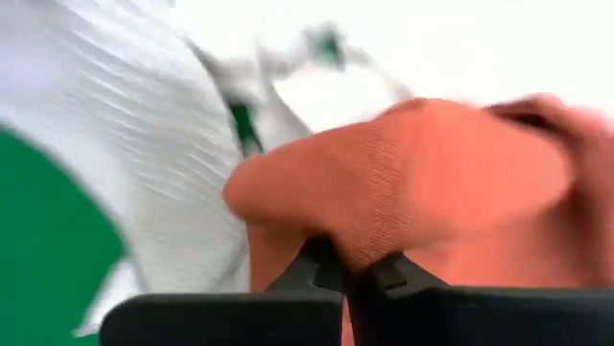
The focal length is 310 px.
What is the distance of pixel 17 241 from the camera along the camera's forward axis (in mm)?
213

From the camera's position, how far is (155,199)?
18.9 cm

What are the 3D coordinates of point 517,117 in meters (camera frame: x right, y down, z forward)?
(0.090, -0.025, 0.136)

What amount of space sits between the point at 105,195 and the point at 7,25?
0.362 ft

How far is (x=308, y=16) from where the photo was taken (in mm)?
145

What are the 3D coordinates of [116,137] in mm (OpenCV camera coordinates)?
(-120, -22, 188)

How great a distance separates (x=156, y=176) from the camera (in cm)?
18.5

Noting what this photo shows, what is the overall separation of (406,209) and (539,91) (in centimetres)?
12.6

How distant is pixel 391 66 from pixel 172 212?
0.491 feet

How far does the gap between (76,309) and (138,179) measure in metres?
0.121

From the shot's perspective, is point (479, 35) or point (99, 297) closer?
point (479, 35)

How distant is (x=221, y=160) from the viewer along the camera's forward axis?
17.9 cm

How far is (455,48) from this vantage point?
14.6 centimetres

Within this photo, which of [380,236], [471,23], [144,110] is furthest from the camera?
[144,110]

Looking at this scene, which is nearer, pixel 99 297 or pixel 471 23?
pixel 471 23

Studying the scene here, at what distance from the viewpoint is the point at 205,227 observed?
0.189 meters

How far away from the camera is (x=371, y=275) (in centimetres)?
6.8
